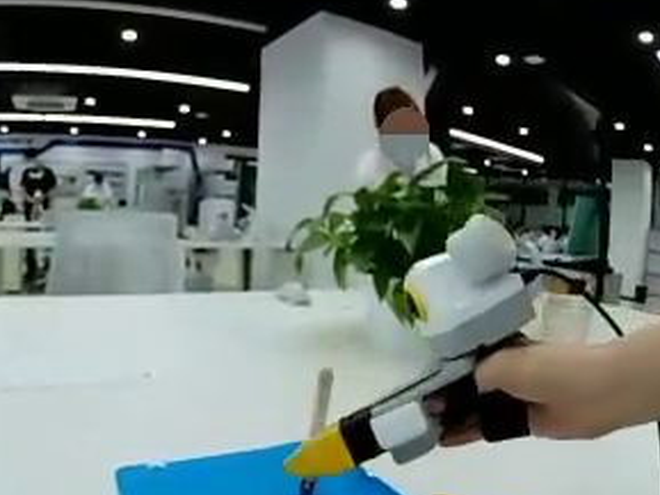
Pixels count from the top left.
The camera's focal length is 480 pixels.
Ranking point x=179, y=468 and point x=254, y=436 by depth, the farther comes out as point x=254, y=436.
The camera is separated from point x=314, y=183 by 3.45 meters.
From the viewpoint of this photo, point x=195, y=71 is 4.71 meters away.
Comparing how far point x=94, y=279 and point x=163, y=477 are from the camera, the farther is point x=94, y=279.
